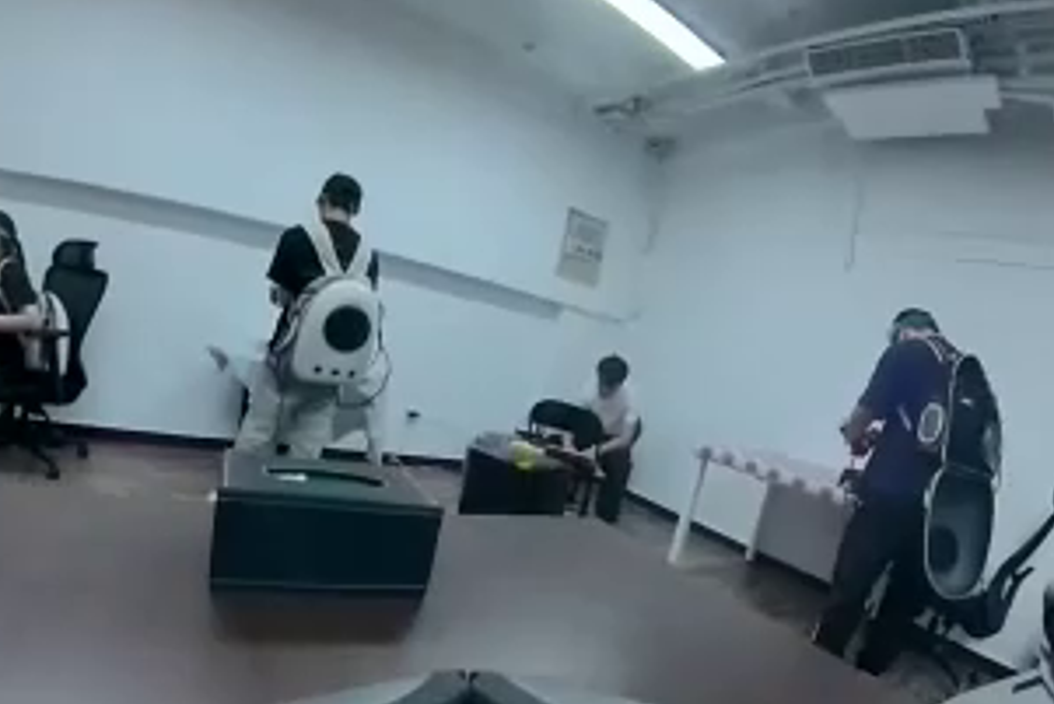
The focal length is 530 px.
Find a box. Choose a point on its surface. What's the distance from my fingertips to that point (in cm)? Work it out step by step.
Where the fingertips would meet: at (496, 648), depth: about 11.0 cm
Box: at (292, 523), depth: about 47.3 cm
Ahead = object depth - fingertip depth = 47.3 - 11.0 = 36.3 cm
Right of the fingertips: about -16.3 cm
Down from the fingertips: about 5.8 cm
Distance = sqrt(ahead^2 + right^2 + down^2) = sqrt(36.3^2 + (-16.3)^2 + 5.8^2) = 40.2 cm
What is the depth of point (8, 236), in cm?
209.4
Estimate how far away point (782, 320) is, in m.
3.56
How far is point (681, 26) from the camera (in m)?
2.42
